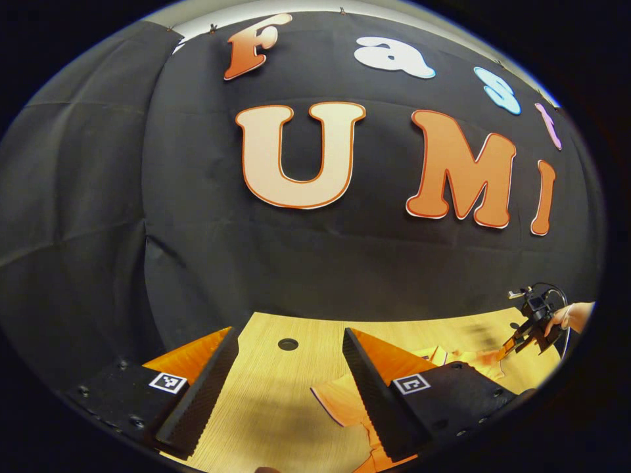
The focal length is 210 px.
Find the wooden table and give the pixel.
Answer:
(265, 407)

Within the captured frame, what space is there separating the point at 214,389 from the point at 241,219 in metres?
0.494

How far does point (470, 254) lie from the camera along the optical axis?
19.97 inches

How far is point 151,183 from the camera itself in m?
0.443

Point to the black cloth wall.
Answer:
[87, 230]

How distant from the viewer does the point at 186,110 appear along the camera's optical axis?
41.2cm

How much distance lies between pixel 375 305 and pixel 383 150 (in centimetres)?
48.3

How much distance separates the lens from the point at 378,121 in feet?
1.327

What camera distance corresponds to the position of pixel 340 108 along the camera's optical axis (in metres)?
0.407

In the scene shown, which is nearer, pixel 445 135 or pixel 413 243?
pixel 445 135

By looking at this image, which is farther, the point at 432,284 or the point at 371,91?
the point at 432,284

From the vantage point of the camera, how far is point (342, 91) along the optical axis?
39.2 centimetres

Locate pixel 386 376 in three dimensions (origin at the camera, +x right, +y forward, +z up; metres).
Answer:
(0.038, 0.078, -0.077)

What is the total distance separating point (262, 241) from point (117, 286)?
0.451 metres

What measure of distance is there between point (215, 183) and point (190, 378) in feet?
1.747

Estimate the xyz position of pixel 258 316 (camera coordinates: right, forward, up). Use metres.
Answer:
(-0.178, 0.614, -0.296)

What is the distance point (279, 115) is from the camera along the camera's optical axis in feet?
1.424

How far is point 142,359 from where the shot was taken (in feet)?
1.263
